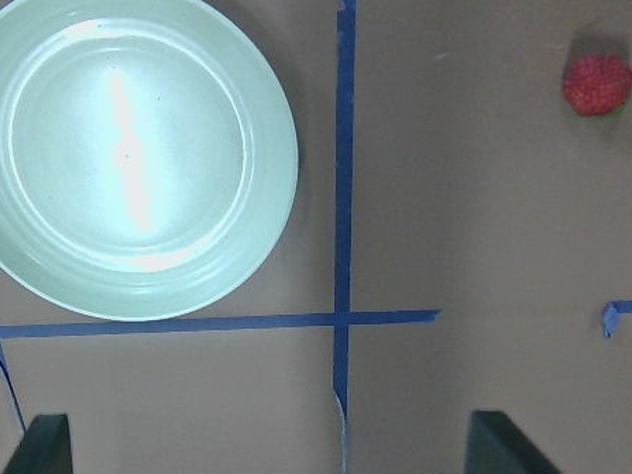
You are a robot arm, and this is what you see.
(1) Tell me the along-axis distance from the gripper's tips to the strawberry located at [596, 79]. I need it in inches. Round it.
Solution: 8 inches
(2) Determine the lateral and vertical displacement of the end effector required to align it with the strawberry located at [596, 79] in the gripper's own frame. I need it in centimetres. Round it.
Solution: right 17 centimetres, then up 10 centimetres
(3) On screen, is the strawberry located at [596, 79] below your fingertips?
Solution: no
